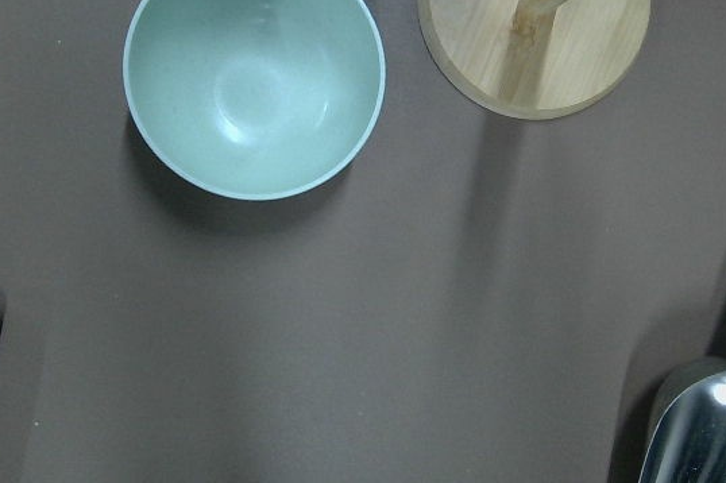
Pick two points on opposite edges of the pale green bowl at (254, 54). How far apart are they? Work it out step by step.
Physical size ~ 13.3 cm
Edges: (123, 70), (383, 70)
Apparent size = 383 - 123 = 260 px
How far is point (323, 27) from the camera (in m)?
0.352
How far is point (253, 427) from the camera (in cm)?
37.5
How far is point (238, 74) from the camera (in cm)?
36.7
